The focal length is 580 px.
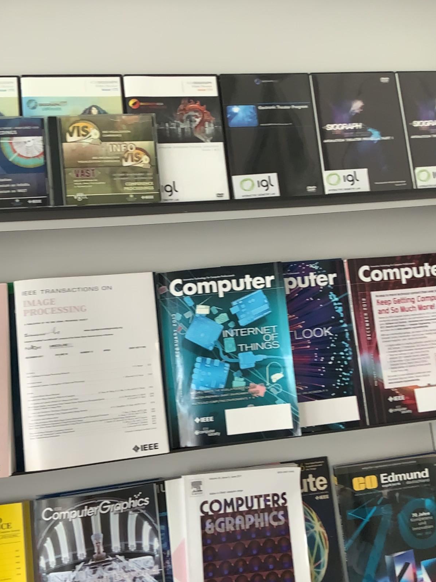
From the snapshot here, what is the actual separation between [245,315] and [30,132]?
0.41 meters

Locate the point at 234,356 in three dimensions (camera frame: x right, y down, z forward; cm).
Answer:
(3, 10, 91)

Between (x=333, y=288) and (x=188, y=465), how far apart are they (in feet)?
1.30

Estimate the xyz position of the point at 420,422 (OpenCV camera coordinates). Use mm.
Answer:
(376, 243, 1084)

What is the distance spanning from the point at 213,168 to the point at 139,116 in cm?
12

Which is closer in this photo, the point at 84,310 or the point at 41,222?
the point at 41,222

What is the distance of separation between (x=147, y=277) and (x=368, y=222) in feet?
1.31

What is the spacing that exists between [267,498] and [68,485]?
0.35 metres

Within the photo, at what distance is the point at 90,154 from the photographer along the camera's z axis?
774mm

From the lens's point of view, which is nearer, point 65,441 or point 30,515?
point 65,441

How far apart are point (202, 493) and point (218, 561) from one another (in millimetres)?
116

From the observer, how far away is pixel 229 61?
2.82 feet

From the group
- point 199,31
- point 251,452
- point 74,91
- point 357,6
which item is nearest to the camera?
point 74,91

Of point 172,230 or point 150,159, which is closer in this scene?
point 150,159

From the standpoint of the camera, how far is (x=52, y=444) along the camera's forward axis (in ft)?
2.73

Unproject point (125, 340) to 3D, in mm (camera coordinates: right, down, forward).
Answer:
(-140, 75, 882)

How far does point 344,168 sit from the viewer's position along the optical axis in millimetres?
850

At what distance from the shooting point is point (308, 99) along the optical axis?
0.86 m

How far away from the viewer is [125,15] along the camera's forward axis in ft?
2.76

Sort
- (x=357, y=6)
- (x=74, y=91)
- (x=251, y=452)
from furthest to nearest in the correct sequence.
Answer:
(x=251, y=452), (x=357, y=6), (x=74, y=91)

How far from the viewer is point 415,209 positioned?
103cm

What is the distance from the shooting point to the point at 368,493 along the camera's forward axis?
107 centimetres

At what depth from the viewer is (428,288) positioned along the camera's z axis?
100 centimetres
